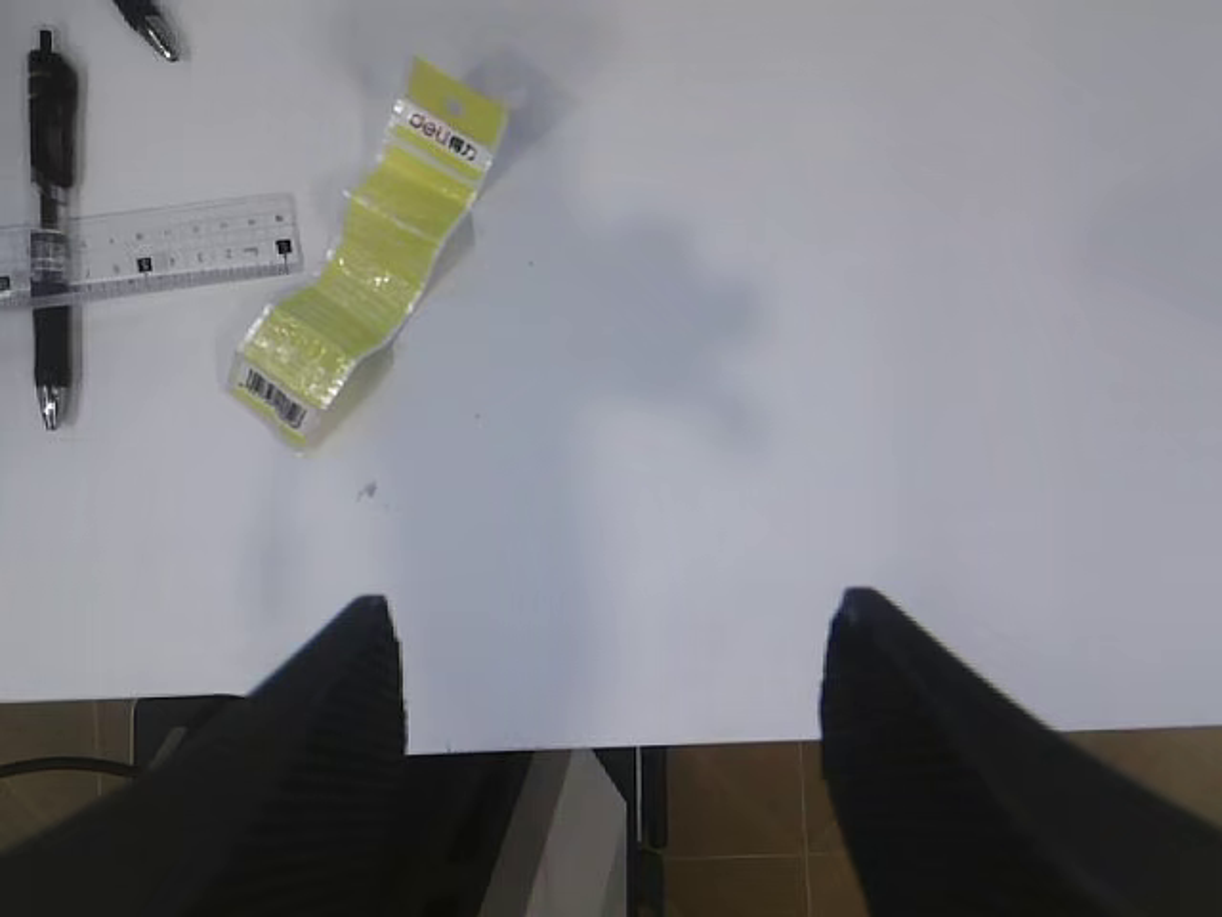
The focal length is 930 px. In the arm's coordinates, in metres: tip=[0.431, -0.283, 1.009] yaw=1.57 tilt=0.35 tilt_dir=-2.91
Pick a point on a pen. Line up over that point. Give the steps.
Pen: at (52, 81)
Spot straight below the gripper: (645, 436)
Error right in the picture ≈ -0.217 m
Error up in the picture ≈ 0.130 m
Picture right, in the arm's axes = (cos(yaw), sin(yaw)) = (cos(1.57), sin(1.57)) = (0.001, 1.000)
Picture up, in the arm's axes = (-sin(yaw), cos(yaw)) = (-1.000, 0.001)
Move = error right · picture right + error up · picture up = -0.217 · (0.001, 1.000) + 0.130 · (-1.000, 0.001) = (-0.130, -0.217) m
New position = tip + move = (0.431, -0.283) + (-0.130, -0.217) = (0.301, -0.500) m
Distance to move = √((-0.130)² + (-0.217)²) = 0.253 m
Already lined up (within 0.02 m)? 0.253 ≥ 0.02, so no
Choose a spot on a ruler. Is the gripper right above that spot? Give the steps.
Ruler: at (184, 247)
Spot straight below the gripper: (645, 436)
Error right in the picture ≈ -0.171 m
Error up in the picture ≈ 0.070 m
Picture right, in the arm's axes = (cos(yaw), sin(yaw)) = (cos(1.57), sin(1.57)) = (0.001, 1.000)
Picture up, in the arm's axes = (-sin(yaw), cos(yaw)) = (-1.000, 0.001)
Move = error right · picture right + error up · picture up = -0.171 · (0.001, 1.000) + 0.070 · (-1.000, 0.001) = (-0.070, -0.171) m
New position = tip + move = (0.431, -0.283) + (-0.070, -0.171) = (0.361, -0.454) m
Distance to move = √((-0.070)² + (-0.171)²) = 0.185 m
Lined up (within 0.02 m)? 0.185 ≥ 0.02, so no
